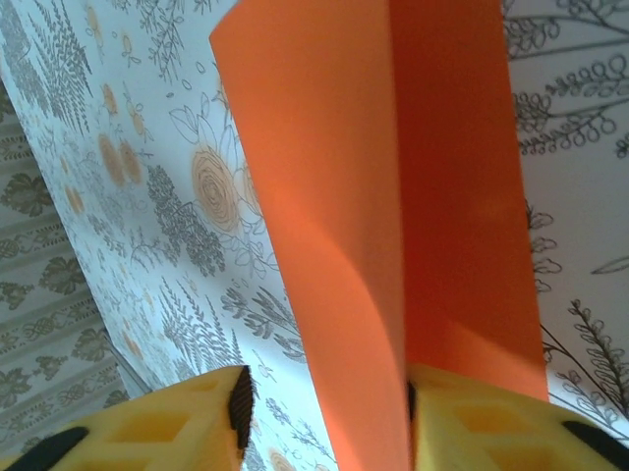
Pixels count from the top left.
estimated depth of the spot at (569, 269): 7.9 centimeters
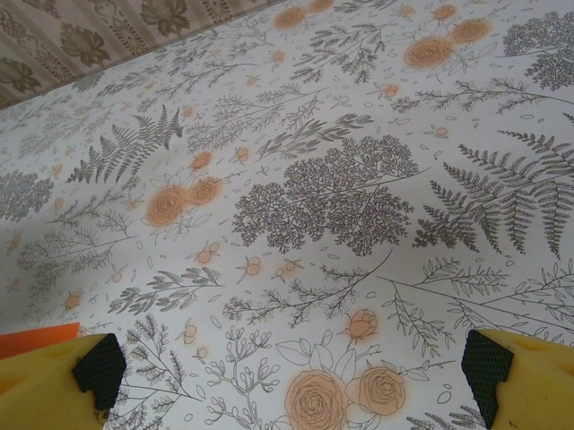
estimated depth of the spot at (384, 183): 27.1 centimeters
